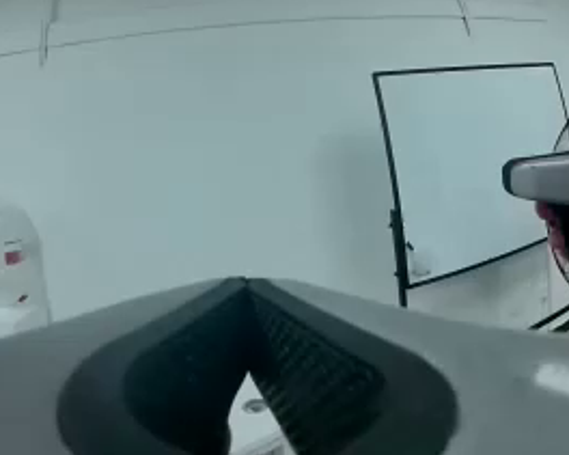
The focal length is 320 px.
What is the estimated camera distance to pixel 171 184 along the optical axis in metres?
1.433

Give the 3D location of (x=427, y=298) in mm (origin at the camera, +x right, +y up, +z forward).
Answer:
(731, -389, 1713)

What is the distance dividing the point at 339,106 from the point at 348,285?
868 mm

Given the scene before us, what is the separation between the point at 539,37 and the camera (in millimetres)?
1729

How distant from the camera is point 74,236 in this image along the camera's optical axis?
139.0 centimetres

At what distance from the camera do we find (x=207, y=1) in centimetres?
135.2

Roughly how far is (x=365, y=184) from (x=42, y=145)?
5.268 ft

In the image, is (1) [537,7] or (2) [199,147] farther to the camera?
(1) [537,7]

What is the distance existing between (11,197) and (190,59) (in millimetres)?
1150

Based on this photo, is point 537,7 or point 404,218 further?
point 537,7

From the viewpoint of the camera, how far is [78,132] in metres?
1.324

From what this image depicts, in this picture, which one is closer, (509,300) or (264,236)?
(264,236)

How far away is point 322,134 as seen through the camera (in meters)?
1.524

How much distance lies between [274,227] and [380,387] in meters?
1.464

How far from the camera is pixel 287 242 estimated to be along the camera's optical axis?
1.559m

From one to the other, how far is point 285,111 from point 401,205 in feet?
2.229

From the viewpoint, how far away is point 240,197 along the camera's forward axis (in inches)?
58.80

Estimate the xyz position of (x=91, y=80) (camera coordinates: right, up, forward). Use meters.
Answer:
(-0.944, 0.666, 1.295)

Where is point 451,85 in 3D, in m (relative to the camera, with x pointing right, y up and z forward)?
(0.764, 0.581, 1.289)

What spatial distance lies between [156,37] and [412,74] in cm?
123.5

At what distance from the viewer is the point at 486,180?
4.470 ft
